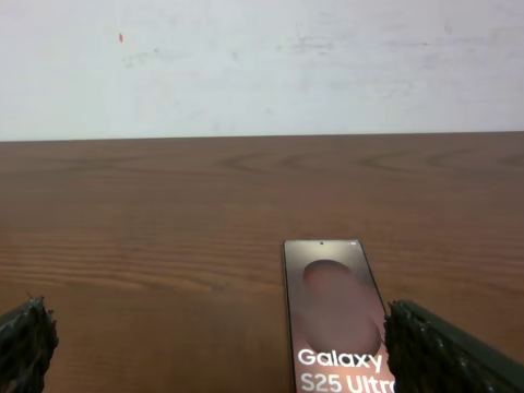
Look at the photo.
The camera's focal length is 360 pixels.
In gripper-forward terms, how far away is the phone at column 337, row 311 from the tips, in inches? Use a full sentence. The forward offset of the phone at column 337, row 311 from the gripper's fingertips along the gripper's axis is 5.6 inches.
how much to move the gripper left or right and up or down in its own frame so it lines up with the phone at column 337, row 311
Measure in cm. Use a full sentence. In the gripper frame, pointing the fingers straight at the phone at column 337, row 311 calls for a shift of 10.1 centimetres right and 13.3 centimetres down.
